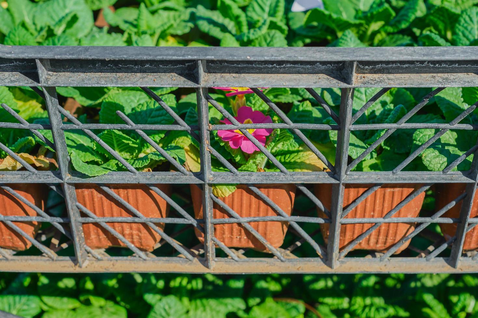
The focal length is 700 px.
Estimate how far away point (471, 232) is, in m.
0.656
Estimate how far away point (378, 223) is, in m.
0.638
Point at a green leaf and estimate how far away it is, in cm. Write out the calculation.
Position in the image: (330, 20)
Endpoints: (305, 15), (362, 24)
Apparent span = √((362 - 305)² + (24 - 15)²) = 58 px
Real span ≈ 6.6 cm
Distance = focal length × real span / apparent span = 700 × 6.6 / 58 = 79.7 cm
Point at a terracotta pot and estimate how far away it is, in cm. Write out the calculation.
Position in the image: (373, 210)
Endpoints: (319, 211), (417, 216)
Apparent span = √((417 - 319)² + (216 - 211)²) = 98 px
Real span ≈ 9.2 cm
Distance = focal length × real span / apparent span = 700 × 9.2 / 98 = 65.7 cm
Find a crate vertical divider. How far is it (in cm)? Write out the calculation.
Position in the image: (64, 174)
Endpoints: (48, 87), (83, 265)
Apparent span = √((83 - 48)² + (265 - 87)²) = 181 px
Real span ≈ 16.1 cm
Distance = focal length × real span / apparent span = 700 × 16.1 / 181 = 62.3 cm
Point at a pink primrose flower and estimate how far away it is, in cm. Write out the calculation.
Position in the image: (237, 90)
Endpoints: (212, 88), (266, 88)
Apparent span = 266 - 212 = 54 px
Real span ≈ 4.8 cm
Distance = focal length × real span / apparent span = 700 × 4.8 / 54 = 62.2 cm
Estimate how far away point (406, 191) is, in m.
0.634
